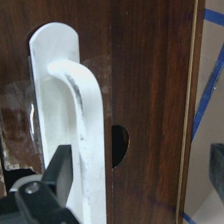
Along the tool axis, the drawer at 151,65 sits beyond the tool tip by 7 cm.
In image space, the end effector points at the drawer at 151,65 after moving up.
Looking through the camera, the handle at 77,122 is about 13 cm away.
